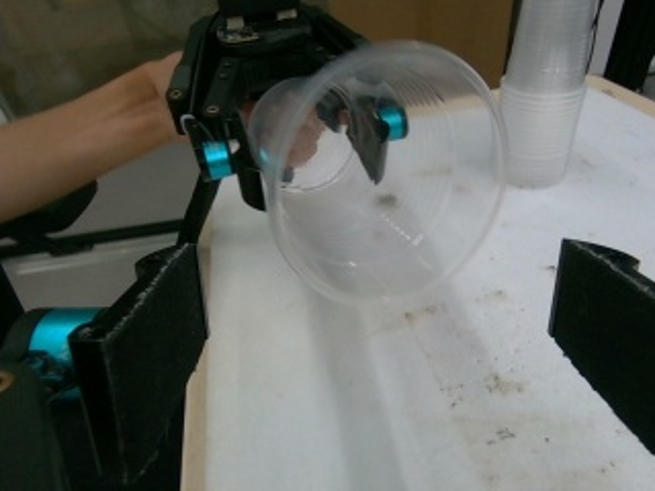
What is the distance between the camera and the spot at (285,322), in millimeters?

around 321 millimeters

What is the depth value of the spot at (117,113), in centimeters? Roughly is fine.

around 34 centimeters

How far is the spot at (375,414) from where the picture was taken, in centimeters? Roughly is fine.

around 26 centimeters

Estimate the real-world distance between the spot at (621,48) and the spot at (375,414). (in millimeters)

around 1439 millimeters

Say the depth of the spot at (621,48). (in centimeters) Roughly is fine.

around 125 centimeters

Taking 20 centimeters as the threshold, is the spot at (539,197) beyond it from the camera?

yes

